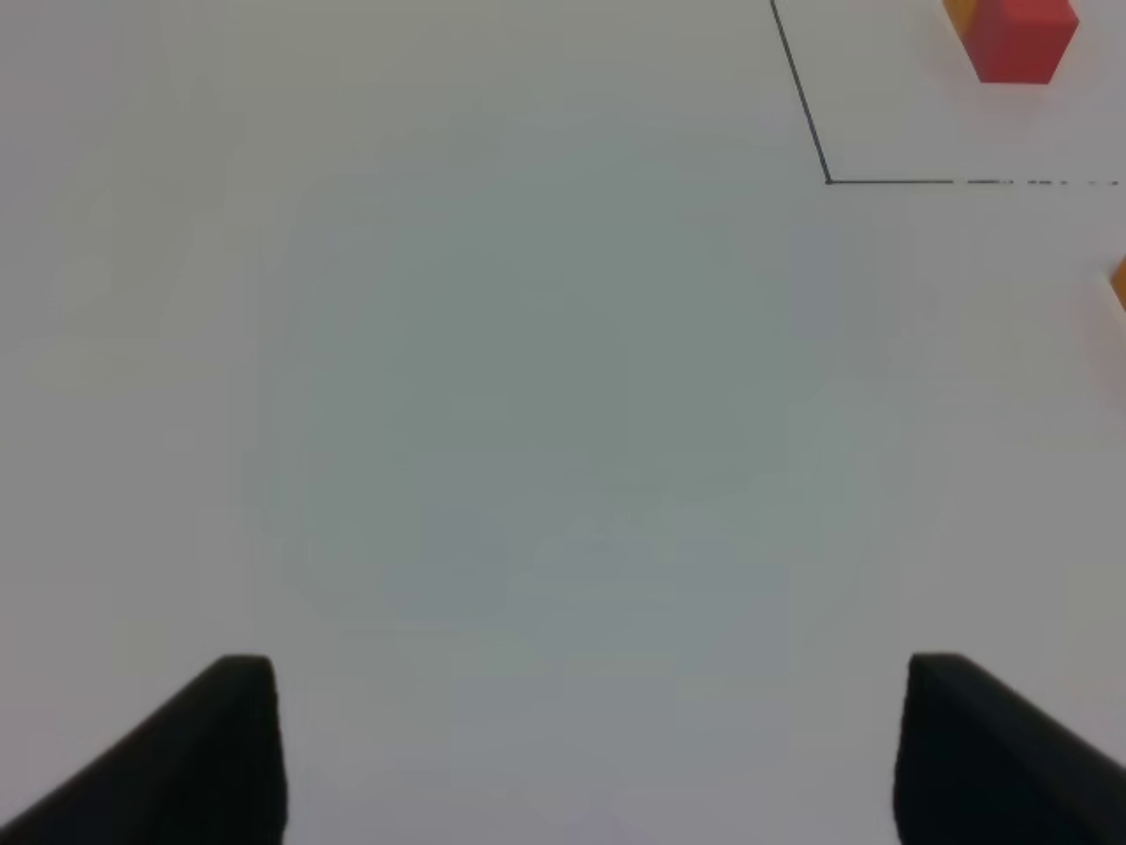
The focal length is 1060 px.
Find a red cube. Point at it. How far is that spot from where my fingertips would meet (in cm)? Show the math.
Where the fingertips would meet: pixel (602, 689), depth ≈ 12.4 cm
Red cube: pixel (1017, 39), depth ≈ 59.5 cm
Ahead = object depth − fingertip depth = 59.5 − 12.4 = 47.1 cm
Right of the fingertips ≈ 24.2 cm
Down from the fingertips ≈ -24.5 cm
Distance = √(ahead² + right² + down²) = √(47.1² + 24.2² + (-24.5)²) = 58.3 cm
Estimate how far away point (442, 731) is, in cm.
34.8
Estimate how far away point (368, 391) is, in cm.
43.3
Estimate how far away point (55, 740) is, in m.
0.33
